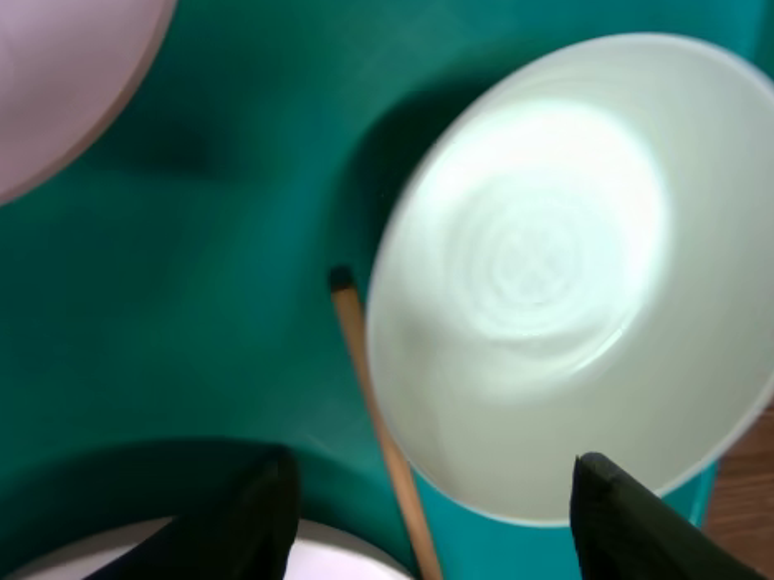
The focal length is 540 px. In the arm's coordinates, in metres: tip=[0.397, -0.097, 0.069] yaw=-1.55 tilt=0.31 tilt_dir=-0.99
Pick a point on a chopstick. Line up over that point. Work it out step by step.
Chopstick: pixel (343, 288)
Going straight down, the gripper lands at: (404, 406)
Gap right in the image: about -0.009 m
Gap up in the image: about 0.014 m
Image right, in the arm's axes = (cos(yaw), sin(yaw)) = (cos(-1.55), sin(-1.55)) = (0.021, -1.000)
Image up, in the arm's axes = (-sin(yaw), cos(yaw)) = (1.000, 0.021)
Move = gap right * image right + gap up * image up = -0.009 * (0.021, -1.000) + 0.014 * (1.000, 0.021) = (0.014, 0.009) m
Target = tip + move = (0.397, -0.097) + (0.014, 0.009) = (0.411, -0.088) m
Distance to move = sqrt(0.014^2 + 0.009^2) = 0.017 m
Already lined up (within 0.02 m)? 0.017 < 0.02, so yes
